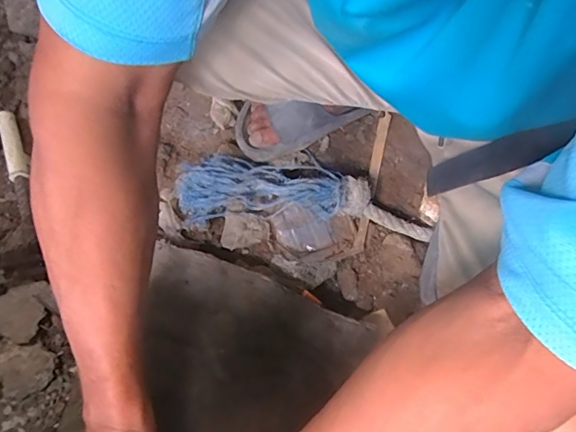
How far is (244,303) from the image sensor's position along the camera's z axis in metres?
0.660

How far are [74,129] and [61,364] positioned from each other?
1.639 feet

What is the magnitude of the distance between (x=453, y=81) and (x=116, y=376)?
32.6cm

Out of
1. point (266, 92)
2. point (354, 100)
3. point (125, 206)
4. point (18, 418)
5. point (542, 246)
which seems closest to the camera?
point (542, 246)

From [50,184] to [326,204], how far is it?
1.405 ft

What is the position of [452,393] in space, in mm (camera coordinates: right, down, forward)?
(90, 97, 245)

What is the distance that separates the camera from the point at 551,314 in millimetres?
211

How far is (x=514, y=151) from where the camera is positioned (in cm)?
40.1

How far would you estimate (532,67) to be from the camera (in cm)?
25.7

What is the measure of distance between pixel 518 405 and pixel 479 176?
246mm

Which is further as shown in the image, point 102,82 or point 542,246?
point 102,82

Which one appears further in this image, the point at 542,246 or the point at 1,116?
the point at 1,116

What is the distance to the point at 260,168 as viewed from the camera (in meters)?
0.707

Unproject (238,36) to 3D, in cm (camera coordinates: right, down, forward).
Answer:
(-3.9, -14.4, 36.8)

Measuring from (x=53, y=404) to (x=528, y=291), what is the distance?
0.652m

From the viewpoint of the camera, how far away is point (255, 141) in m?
0.723

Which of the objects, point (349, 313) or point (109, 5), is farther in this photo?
point (349, 313)

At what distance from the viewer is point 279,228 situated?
0.696m

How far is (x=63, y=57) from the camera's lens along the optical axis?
278mm

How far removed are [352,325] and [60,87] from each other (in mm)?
490

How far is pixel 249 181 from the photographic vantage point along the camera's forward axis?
0.699 meters

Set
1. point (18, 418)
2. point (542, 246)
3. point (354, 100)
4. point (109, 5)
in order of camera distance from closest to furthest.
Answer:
point (542, 246)
point (109, 5)
point (354, 100)
point (18, 418)

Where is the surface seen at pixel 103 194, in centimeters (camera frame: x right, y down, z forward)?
(-12.3, -1.4, 30.9)
